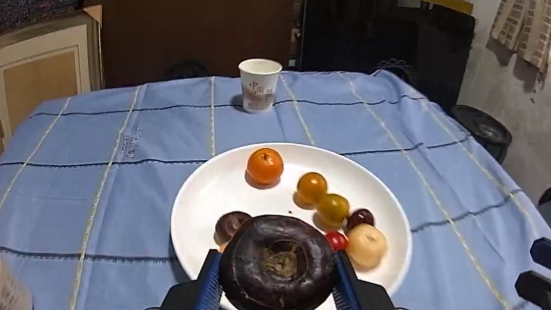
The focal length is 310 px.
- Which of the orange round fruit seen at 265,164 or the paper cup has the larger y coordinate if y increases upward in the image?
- the paper cup
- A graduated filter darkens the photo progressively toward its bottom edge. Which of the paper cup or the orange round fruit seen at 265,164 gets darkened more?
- the orange round fruit
